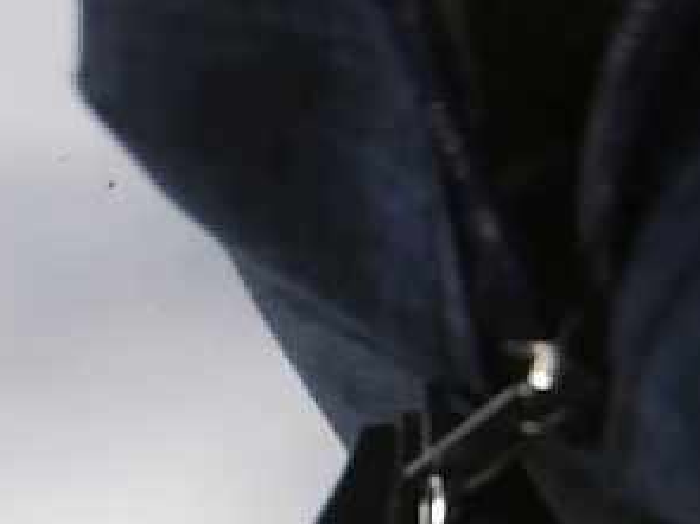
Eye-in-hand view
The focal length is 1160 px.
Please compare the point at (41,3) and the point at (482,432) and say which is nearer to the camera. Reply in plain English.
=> That would be the point at (482,432).
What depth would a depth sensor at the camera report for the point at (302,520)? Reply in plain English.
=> Roughly 22.2cm.
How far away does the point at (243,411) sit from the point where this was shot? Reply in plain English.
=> 23.5cm or so.
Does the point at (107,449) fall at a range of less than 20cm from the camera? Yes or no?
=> no
